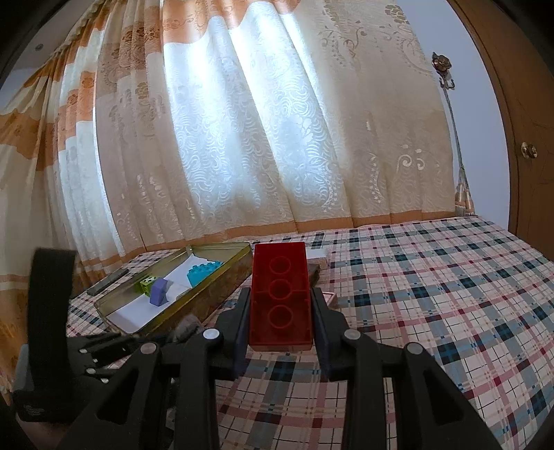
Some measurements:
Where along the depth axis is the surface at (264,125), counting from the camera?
About 48.3 centimetres.
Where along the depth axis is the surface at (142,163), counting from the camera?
About 58.0 centimetres.
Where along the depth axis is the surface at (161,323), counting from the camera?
About 21.5 centimetres.
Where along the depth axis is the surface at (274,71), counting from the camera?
About 40.3 centimetres.
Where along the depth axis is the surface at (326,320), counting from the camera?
About 8.5 centimetres.
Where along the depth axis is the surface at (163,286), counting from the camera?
About 32.5 centimetres.
